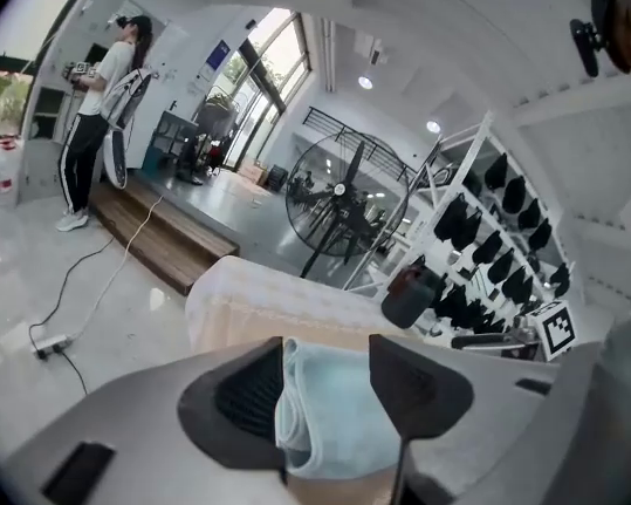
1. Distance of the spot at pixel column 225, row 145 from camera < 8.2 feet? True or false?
False
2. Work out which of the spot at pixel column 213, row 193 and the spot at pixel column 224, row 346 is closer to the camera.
The spot at pixel column 224, row 346
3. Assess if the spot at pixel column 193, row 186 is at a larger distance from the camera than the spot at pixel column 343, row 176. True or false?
True
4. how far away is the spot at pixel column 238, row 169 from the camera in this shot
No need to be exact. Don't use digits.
Sixteen feet
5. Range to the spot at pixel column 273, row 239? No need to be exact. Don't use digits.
Six feet
